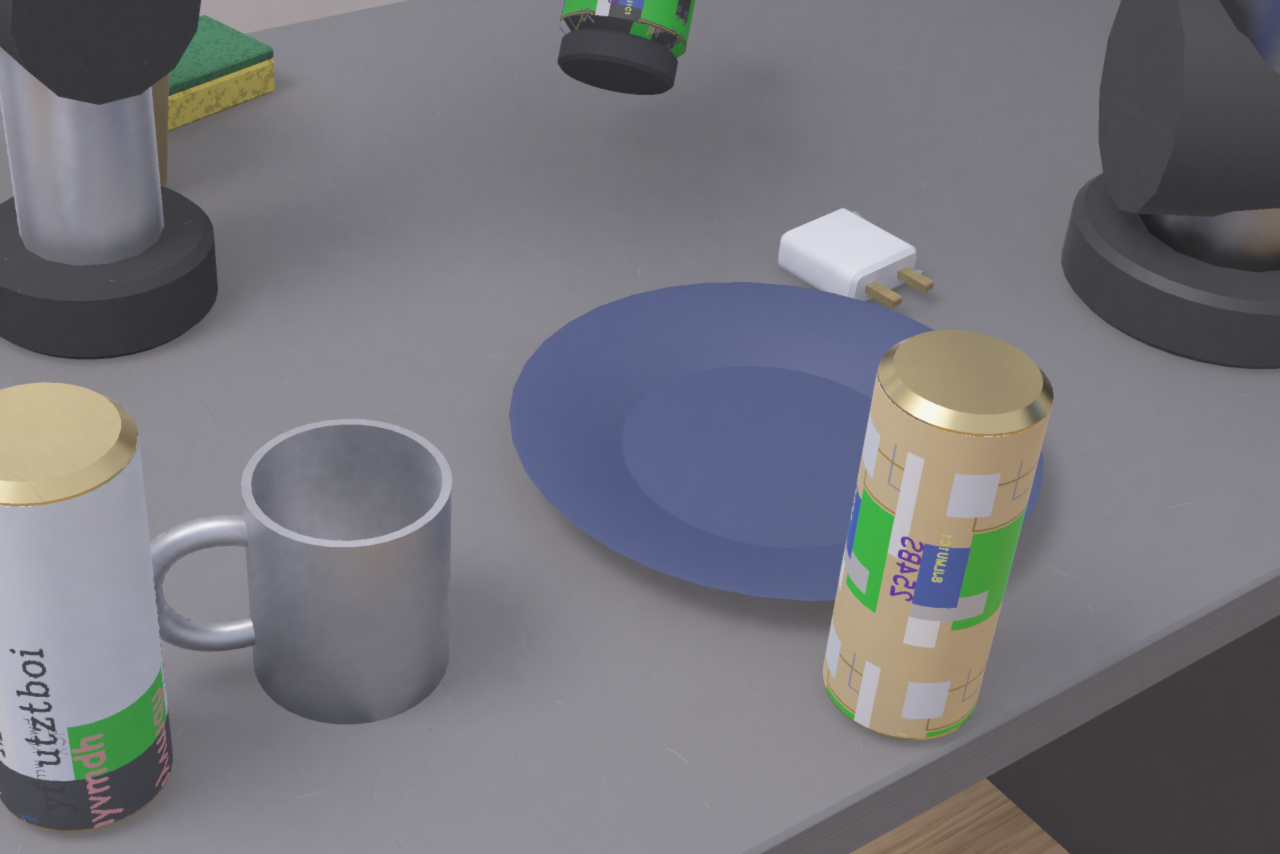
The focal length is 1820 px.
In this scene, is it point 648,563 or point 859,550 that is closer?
point 859,550

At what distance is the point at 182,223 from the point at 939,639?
15.08 inches

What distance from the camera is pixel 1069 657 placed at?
25.46 inches

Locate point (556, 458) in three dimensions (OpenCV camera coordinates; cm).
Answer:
(-3.2, 1.2, 69.5)

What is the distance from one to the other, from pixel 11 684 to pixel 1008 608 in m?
0.35

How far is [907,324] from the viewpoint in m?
0.79

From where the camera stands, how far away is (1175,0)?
0.76 m

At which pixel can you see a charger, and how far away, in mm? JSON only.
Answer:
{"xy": [851, 258], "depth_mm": 823}

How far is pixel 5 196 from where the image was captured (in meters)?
0.85

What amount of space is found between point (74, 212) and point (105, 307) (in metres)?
0.04

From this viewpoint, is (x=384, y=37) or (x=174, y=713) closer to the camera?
(x=174, y=713)

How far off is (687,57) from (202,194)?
303 millimetres

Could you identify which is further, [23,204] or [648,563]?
[23,204]

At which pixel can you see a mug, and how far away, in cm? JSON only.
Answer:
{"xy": [330, 596], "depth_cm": 56.1}

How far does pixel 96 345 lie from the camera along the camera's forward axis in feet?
2.43

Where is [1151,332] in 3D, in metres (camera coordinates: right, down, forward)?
(0.228, -0.042, 0.810)

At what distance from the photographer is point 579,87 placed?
3.243 feet

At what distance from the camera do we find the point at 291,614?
57.0 cm

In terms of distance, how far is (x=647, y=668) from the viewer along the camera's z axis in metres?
0.63
